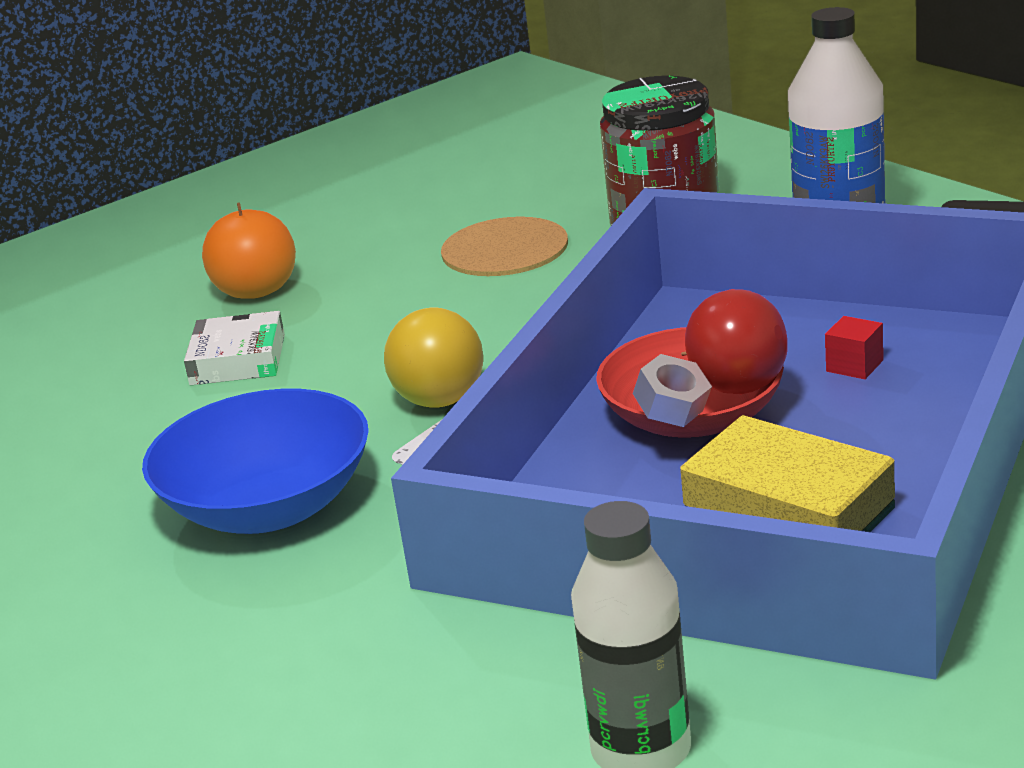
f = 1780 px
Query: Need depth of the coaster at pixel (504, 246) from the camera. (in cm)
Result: 140.5 centimetres.
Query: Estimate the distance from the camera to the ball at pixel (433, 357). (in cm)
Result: 115.7 centimetres.
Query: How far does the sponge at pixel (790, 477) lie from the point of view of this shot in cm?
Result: 100.5 centimetres.
